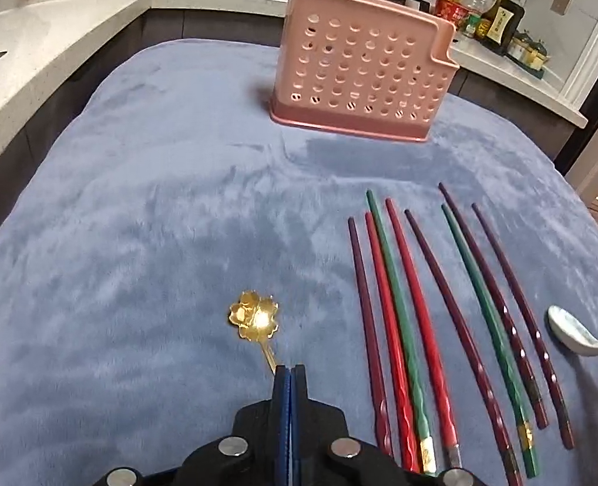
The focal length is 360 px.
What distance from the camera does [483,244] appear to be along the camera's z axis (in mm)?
293

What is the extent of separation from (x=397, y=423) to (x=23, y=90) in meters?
0.42

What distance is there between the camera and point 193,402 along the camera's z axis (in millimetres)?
161

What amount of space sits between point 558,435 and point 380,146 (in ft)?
1.04

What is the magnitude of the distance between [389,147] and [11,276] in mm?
361

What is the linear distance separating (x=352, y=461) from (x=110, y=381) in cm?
14.1

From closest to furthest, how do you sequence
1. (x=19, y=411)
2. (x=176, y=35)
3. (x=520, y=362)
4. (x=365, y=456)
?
(x=365, y=456), (x=19, y=411), (x=520, y=362), (x=176, y=35)

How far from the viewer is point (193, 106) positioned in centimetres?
35.1

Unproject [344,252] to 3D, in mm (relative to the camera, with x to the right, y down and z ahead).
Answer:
(32, 6, 250)

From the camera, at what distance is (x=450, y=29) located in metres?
0.33

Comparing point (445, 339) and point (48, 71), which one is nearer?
point (445, 339)

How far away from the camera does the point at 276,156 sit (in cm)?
31.1

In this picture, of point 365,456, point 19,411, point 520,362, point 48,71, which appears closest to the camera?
point 365,456

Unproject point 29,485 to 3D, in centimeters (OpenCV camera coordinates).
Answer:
(-13.1, 11.3, 10.7)

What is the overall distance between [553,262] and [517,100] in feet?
2.65

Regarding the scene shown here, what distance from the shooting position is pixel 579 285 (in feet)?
0.96

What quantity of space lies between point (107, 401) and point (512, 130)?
2.261 feet

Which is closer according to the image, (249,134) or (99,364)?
(99,364)

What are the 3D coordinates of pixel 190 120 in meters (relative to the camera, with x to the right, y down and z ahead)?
(-0.104, -0.121, 0.328)

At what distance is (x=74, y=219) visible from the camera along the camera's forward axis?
0.22 metres

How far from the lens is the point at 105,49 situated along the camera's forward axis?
45.2 centimetres

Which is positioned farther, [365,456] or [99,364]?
[99,364]

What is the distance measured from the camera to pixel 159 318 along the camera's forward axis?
184mm
